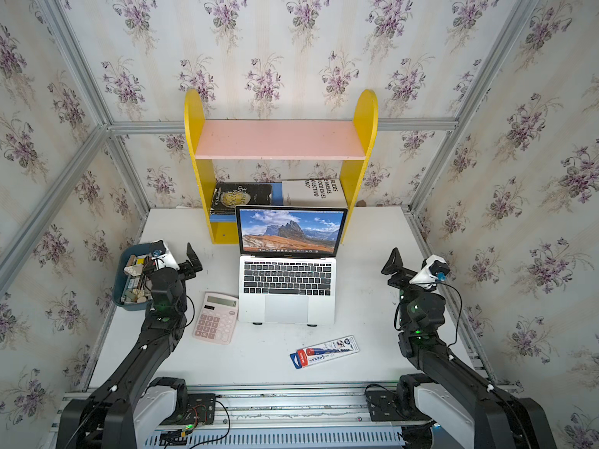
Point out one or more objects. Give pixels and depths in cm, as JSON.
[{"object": "blue red packaged tool", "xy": [333, 349], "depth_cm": 83.6}]
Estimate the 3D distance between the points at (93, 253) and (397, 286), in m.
0.933
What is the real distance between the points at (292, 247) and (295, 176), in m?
0.416
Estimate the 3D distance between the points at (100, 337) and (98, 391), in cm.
56.9
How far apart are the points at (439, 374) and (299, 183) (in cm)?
72.9
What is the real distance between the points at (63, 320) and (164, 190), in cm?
60.7
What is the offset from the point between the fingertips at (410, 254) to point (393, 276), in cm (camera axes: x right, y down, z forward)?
-6.5, 5.4, -4.5
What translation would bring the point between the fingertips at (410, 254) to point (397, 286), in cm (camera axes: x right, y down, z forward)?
-5.0, 8.3, -3.3
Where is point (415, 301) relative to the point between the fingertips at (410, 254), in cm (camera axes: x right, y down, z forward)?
-6.5, 9.4, -15.4
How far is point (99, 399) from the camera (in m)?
0.423
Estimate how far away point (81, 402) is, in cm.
41.5
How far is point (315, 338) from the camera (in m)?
0.870
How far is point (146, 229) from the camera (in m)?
1.156
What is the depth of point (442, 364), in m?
0.560
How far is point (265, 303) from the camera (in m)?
0.888
